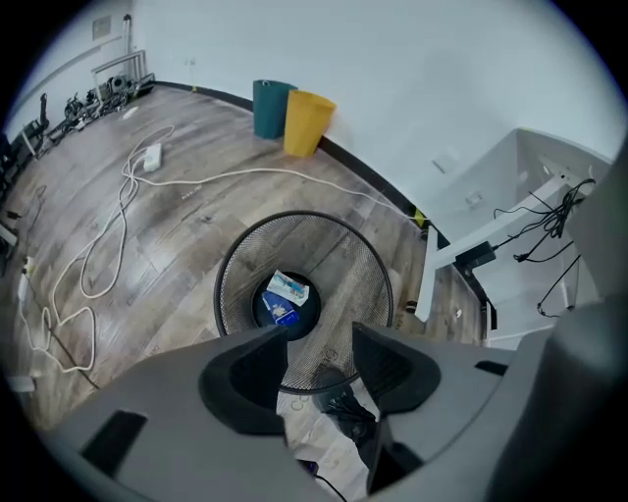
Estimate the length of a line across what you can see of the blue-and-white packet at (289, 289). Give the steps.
Physical size: about 11.3 cm
Opposite edges: (270, 279), (307, 298)
Size in the image = sqrt((307 - 270)^2 + (298 - 279)^2) = 42 px
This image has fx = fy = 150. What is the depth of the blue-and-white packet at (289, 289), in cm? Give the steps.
Depth = focal length * physical size / size in the image = 150 * 11.3 / 42 = 40.4 cm
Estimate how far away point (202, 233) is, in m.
0.420
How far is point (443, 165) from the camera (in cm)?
55.7
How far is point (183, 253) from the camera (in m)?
0.373
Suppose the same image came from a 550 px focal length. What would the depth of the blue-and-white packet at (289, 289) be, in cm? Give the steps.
Depth = focal length * physical size / size in the image = 550 * 11.3 / 42 = 148.0 cm
